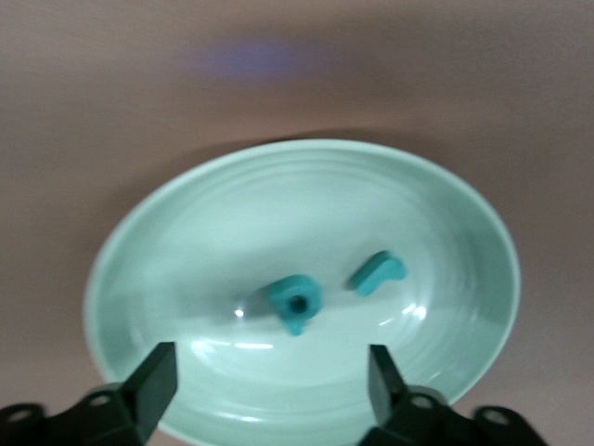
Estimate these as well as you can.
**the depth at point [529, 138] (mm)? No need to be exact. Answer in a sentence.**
In this image, the depth of point [529, 138] is roughly 156 mm.

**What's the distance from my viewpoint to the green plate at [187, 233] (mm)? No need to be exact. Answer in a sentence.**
The green plate at [187, 233] appears at a camera distance of 161 mm.

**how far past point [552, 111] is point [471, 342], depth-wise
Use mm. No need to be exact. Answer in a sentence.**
Taking point [552, 111] as the reference, point [471, 342] is farther away by 40 mm.

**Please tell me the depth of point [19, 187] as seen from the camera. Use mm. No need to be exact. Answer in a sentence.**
As far as I can tell, point [19, 187] is 151 mm from the camera.

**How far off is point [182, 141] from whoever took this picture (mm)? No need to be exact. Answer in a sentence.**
The depth of point [182, 141] is 146 mm.

